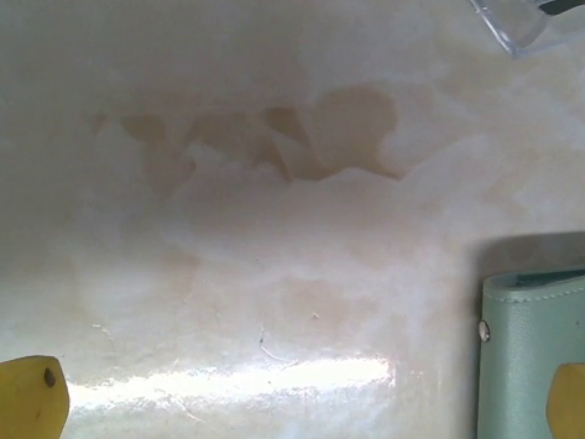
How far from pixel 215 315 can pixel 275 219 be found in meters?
0.032

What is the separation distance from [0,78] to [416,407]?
0.506ft

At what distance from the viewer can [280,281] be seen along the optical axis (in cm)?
14.2

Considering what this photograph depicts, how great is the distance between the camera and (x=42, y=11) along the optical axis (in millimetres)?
113

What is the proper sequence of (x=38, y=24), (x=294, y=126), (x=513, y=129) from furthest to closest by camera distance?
(x=513, y=129) → (x=294, y=126) → (x=38, y=24)

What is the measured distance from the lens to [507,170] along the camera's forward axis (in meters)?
0.158

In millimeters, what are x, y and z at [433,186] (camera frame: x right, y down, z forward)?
(44, -10, 151)

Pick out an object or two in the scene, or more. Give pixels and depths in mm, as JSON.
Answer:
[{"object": "card holder", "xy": [534, 380], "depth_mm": 152}]

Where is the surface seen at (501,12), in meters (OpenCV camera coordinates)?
(0.065, -0.064, 0.147)

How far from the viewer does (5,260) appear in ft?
0.396

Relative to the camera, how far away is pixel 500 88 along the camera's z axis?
152mm

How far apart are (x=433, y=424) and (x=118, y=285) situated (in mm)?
115

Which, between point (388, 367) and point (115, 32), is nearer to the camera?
point (115, 32)

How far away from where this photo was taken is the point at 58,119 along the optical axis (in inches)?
4.67

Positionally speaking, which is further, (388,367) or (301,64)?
(388,367)

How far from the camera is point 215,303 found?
13.8 centimetres

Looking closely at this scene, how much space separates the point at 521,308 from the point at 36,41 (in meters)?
0.151

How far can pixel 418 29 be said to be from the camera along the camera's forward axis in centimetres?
14.1
